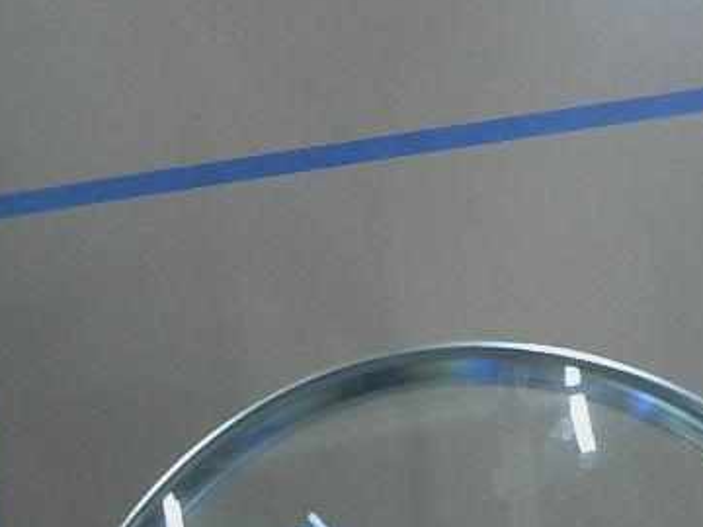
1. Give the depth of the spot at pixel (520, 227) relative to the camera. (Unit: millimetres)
Approximately 372 millimetres.
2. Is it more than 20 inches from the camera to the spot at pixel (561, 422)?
No.
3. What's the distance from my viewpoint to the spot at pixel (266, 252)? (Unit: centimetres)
Approximately 38.2 centimetres.
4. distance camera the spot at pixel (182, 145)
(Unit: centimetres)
Approximately 39.6 centimetres.
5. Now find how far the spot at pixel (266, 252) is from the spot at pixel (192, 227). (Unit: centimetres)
Approximately 3.3 centimetres.
